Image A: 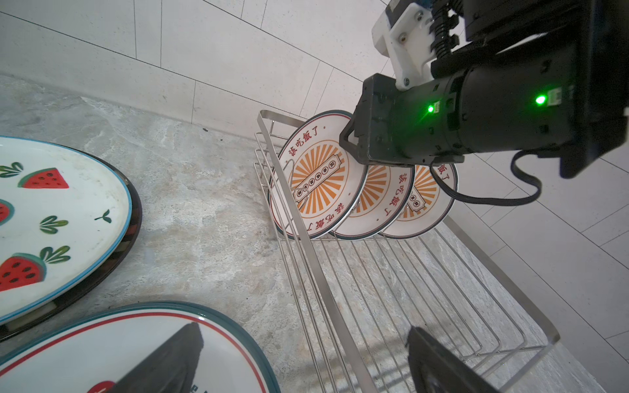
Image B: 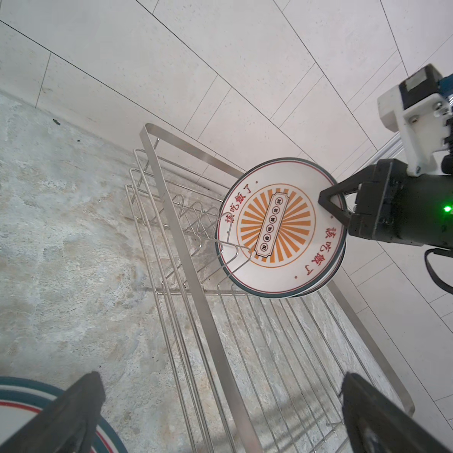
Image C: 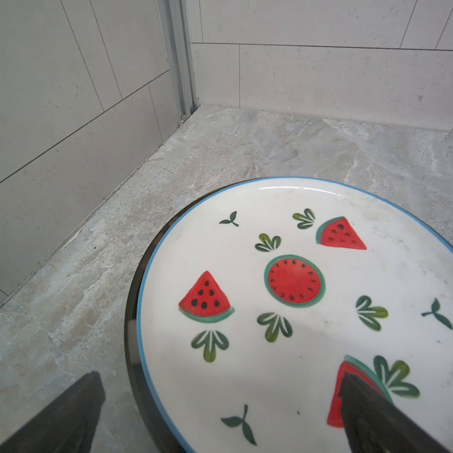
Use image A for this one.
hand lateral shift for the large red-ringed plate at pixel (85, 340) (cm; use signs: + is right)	-15.3
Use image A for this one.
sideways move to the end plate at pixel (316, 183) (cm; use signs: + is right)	2.1
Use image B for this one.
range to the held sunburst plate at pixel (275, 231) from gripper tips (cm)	26.6
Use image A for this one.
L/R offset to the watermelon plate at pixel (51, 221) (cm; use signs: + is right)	-23.8
